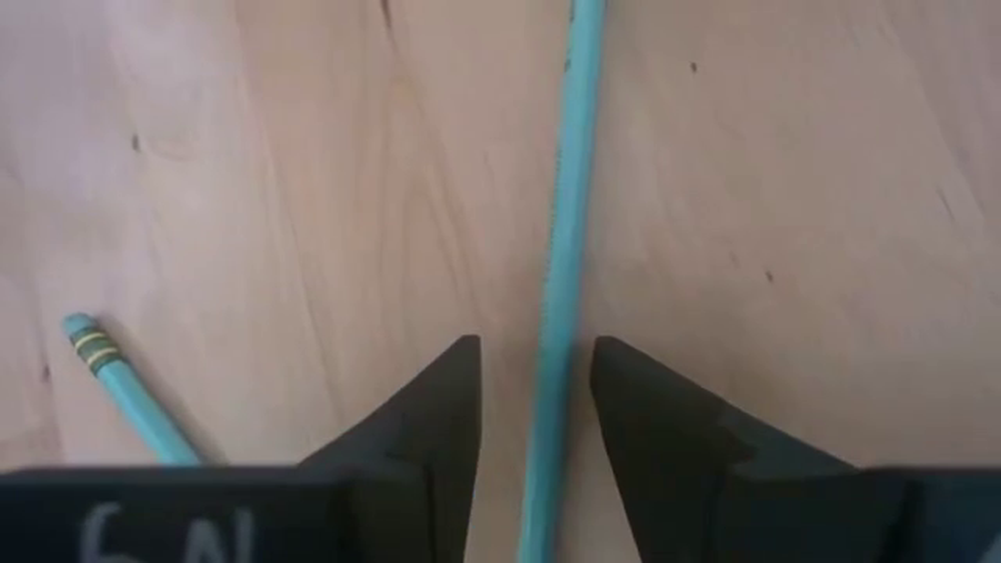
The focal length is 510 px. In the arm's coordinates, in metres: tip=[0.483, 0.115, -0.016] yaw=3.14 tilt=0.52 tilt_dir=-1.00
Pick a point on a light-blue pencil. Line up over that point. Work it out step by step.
Light-blue pencil: at (96, 346)
Spot straight below the gripper: (548, 363)
Gap right in the image ≈ -0.105 m
Gap up in the image ≈ 0.003 m
Image right, in the arm's axes = (cos(yaw), sin(yaw)) = (cos(3.14), sin(3.14)) = (-1.000, 0.002)
Image up, in the arm's axes = (-sin(yaw), cos(yaw)) = (-0.002, -1.000)
Move = gap right · image right + gap up · image up = -0.105 · (-1.000, 0.002) + 0.003 · (-0.002, -1.000) = (0.105, -0.003) m
Goal = tip + move = (0.483, 0.115) + (0.105, -0.003) = (0.588, 0.112) m
Distance to move = √(0.105² + (-0.003)²) = 0.105 m
Lined up before the move (within 0.02 m)? 0.105 ≥ 0.02, so no
